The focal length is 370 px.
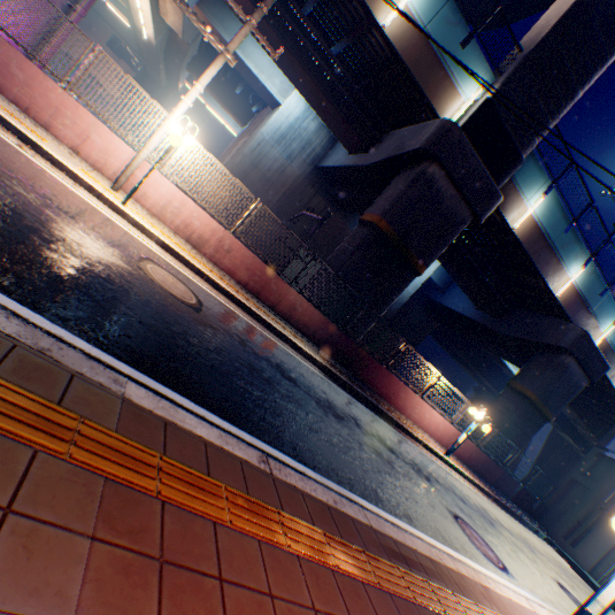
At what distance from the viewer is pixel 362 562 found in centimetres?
296

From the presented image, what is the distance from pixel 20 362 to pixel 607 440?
2882 cm

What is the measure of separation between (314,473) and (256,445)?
0.94 metres

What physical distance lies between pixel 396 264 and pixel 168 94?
3353 cm

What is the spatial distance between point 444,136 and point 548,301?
42.1ft

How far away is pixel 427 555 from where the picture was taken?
4162mm

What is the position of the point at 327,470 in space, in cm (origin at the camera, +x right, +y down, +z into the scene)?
(24, 206, 466)

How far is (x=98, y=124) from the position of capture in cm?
862

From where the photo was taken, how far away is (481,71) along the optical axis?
13781mm

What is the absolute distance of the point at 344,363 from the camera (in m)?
13.4

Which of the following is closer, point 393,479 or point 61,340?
point 61,340

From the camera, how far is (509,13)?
24856 mm

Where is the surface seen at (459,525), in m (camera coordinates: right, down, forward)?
(3.04, 4.39, 7.53)

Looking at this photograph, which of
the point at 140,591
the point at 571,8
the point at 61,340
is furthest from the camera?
the point at 571,8

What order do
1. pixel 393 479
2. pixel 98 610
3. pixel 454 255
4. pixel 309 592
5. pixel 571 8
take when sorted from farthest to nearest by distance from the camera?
pixel 454 255
pixel 571 8
pixel 393 479
pixel 309 592
pixel 98 610

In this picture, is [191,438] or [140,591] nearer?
[140,591]

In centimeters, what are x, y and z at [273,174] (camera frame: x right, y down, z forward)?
(-202, -768, 2111)

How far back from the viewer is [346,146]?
60.0 feet

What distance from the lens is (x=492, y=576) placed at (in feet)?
20.7

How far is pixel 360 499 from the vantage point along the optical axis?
185 inches

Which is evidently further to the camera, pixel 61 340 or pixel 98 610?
pixel 61 340

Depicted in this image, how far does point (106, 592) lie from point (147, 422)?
1.10 metres

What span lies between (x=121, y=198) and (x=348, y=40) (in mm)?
10749
